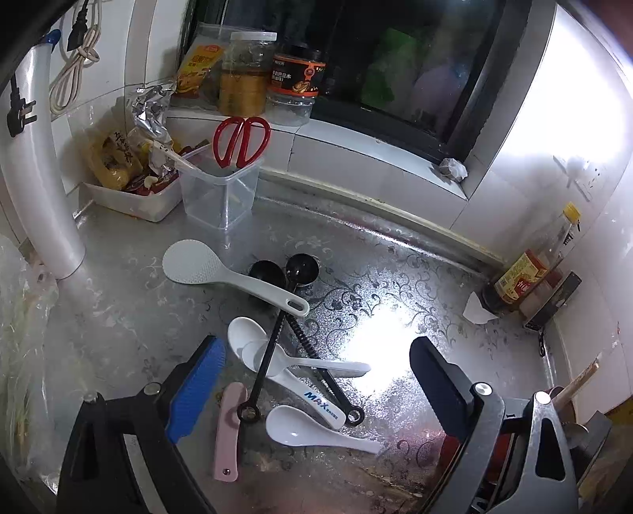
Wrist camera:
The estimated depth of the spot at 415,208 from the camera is 15 in.
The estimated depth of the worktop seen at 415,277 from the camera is 14 in.
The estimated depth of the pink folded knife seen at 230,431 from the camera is 7 in.
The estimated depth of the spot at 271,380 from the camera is 9 in.
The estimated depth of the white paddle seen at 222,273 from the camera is 11 in.
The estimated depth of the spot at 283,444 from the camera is 7 in.
